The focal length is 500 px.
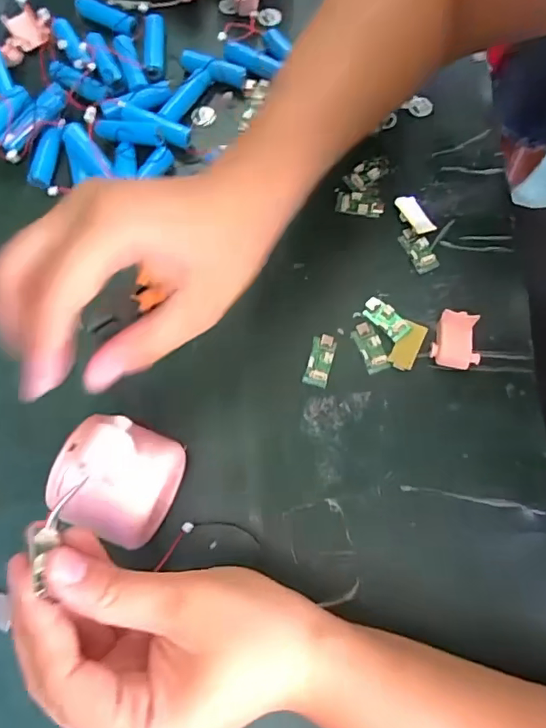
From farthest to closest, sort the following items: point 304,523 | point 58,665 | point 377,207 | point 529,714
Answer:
point 377,207
point 304,523
point 529,714
point 58,665

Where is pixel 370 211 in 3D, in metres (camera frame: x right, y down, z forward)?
(0.066, -0.104, 0.340)

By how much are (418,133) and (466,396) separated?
0.194m

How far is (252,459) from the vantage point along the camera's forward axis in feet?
0.971

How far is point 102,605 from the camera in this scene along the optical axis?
18.3cm

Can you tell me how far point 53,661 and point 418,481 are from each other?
202mm

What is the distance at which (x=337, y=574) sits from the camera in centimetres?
27.7

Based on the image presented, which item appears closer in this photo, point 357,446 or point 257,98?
point 357,446

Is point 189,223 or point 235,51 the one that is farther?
point 235,51

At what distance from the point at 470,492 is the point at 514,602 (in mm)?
61

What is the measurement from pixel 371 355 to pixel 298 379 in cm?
4.7

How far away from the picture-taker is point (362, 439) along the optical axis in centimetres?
29.7

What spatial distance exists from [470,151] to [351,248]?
0.115m

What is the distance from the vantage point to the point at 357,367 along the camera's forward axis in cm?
30.9

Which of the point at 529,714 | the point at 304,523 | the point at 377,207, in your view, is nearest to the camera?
the point at 529,714

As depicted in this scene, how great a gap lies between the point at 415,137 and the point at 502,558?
0.928ft

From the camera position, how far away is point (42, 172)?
339mm

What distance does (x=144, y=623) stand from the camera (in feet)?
0.607

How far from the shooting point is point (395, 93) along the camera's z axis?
0.275m

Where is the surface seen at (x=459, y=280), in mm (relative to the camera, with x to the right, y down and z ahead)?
(121, -55, 325)

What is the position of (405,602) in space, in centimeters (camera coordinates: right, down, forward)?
(7.2, 12.9, 27.1)

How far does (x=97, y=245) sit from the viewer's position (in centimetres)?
18.8

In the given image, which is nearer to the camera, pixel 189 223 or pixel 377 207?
pixel 189 223
